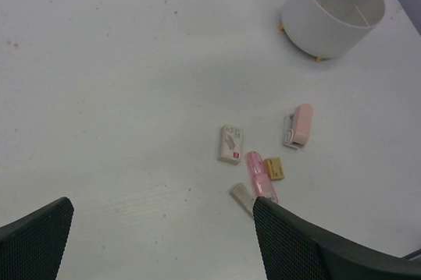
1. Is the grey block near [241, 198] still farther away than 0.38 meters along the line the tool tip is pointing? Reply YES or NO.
NO
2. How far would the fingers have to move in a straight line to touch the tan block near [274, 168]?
About 0.334 meters from the tan block near [274, 168].
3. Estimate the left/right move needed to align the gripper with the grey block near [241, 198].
For the grey block near [241, 198]: 0.100 meters right.
